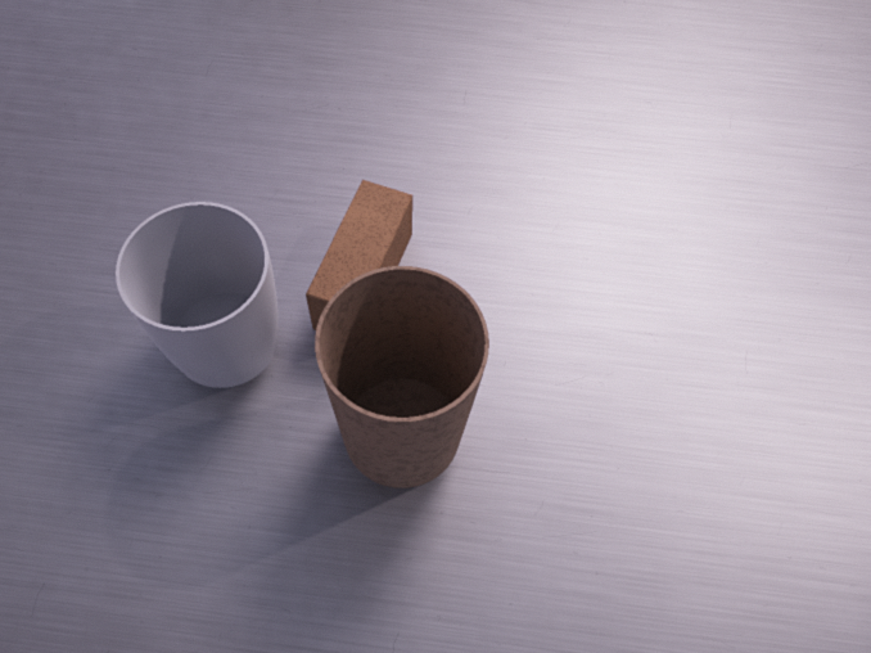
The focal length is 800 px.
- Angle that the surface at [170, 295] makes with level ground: 84 degrees
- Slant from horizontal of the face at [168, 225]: 89 degrees
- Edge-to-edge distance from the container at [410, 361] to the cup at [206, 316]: 5 centimeters
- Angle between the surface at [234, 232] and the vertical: 2 degrees
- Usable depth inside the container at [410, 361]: 11 centimeters
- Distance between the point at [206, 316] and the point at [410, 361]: 13 centimeters
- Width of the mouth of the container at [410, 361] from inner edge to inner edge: 7 centimeters
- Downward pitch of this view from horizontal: 62 degrees
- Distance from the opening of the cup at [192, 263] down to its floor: 8 centimeters
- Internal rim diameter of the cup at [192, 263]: 7 centimeters
